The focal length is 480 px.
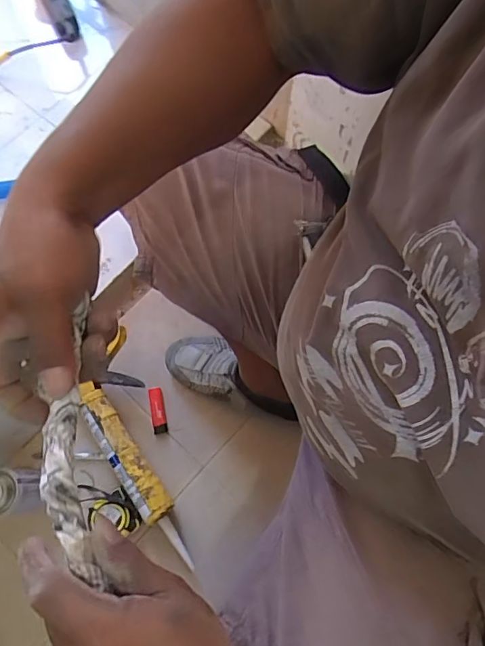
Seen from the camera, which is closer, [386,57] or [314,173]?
[386,57]

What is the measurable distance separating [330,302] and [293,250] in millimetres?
209

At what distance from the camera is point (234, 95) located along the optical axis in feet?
1.20

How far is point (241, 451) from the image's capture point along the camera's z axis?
81.1 cm

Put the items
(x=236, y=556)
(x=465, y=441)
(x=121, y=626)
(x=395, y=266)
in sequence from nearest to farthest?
(x=121, y=626), (x=465, y=441), (x=395, y=266), (x=236, y=556)

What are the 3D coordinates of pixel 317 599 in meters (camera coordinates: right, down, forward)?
(0.061, 0.225, 0.392)

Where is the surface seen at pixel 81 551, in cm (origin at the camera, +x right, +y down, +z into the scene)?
(-9.4, 13.3, 28.0)

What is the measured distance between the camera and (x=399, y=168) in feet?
0.96

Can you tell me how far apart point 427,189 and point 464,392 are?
4.80 inches

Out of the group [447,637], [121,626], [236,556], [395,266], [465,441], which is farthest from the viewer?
[236,556]

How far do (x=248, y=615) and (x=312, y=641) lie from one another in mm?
78

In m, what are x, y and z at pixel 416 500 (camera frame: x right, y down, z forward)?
(0.118, 0.120, 0.326)

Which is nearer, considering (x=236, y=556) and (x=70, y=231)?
(x=70, y=231)

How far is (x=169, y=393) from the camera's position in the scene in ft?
2.77

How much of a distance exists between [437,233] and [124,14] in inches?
43.16

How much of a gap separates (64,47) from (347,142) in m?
0.66

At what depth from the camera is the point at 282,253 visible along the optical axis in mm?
535

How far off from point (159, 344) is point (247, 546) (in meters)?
0.36

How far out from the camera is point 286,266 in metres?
0.54

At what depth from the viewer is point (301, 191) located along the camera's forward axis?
1.771ft

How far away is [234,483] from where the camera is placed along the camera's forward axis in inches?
31.40

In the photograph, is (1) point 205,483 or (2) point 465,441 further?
(1) point 205,483

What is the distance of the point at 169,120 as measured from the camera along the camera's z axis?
1.120 feet
